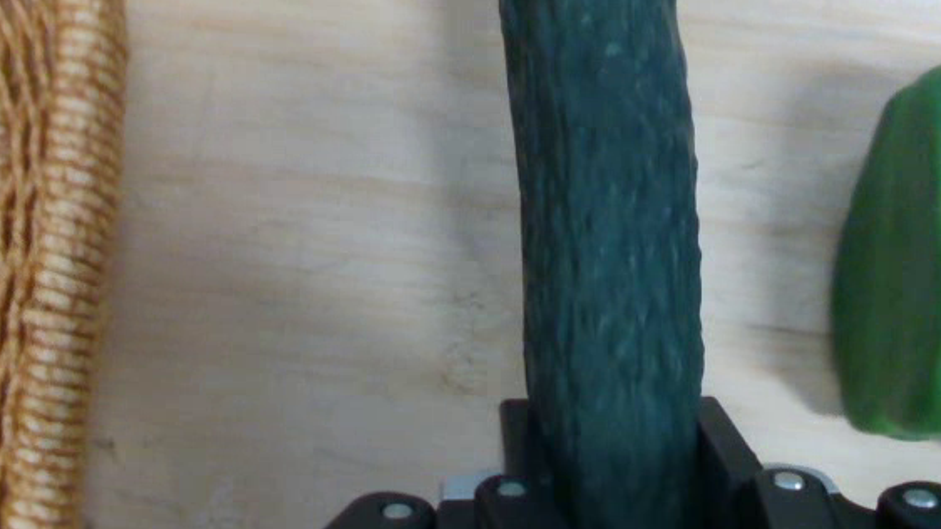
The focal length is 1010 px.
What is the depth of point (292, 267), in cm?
24.1
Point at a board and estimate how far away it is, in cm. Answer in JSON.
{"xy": [315, 273], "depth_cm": 24.1}
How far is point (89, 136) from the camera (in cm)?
16.5
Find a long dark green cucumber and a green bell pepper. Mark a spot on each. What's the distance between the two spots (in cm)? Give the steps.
Long dark green cucumber: pixel (605, 258), depth ≈ 16.4 cm
Green bell pepper: pixel (916, 258), depth ≈ 19.9 cm
Gap in the image plane ≈ 6.6 cm
Depth gap = 19.9 - 16.4 = 3.5 cm
Total distance = √(gap in the image plane² + depth gap²) = √(6.6² + 3.5²) = 7.5 cm
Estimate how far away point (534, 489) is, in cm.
14.6
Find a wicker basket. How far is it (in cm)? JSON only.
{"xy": [4, 327], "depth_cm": 23.0}
